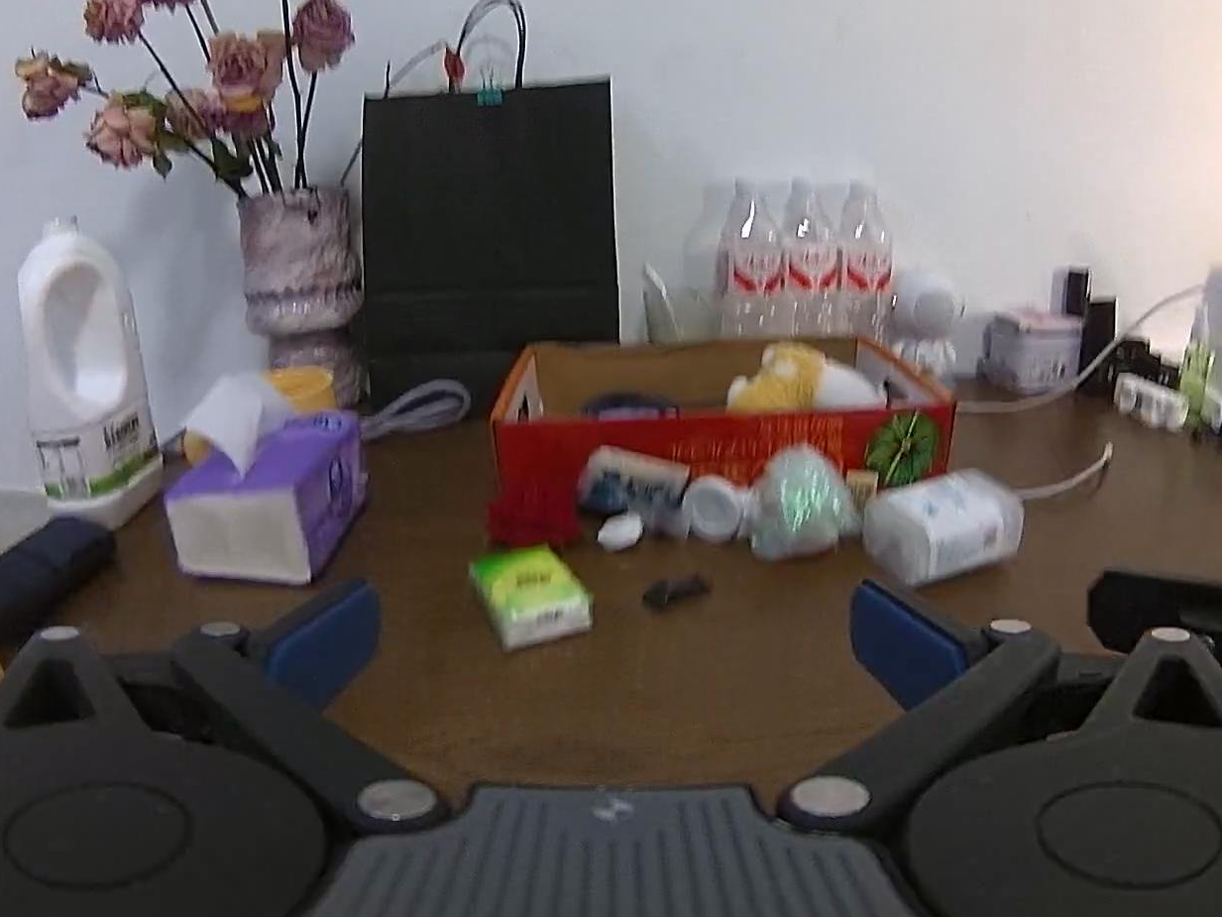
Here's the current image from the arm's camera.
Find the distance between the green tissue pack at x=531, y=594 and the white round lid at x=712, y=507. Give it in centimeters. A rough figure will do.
about 14 centimeters
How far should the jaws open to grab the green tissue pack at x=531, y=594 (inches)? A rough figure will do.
about 2 inches
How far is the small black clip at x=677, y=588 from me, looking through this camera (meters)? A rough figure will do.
about 0.42 meters
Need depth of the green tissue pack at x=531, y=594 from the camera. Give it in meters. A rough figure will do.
about 0.38 meters
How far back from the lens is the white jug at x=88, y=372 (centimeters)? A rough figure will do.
about 49 centimeters
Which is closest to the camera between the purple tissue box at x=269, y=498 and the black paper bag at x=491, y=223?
the purple tissue box
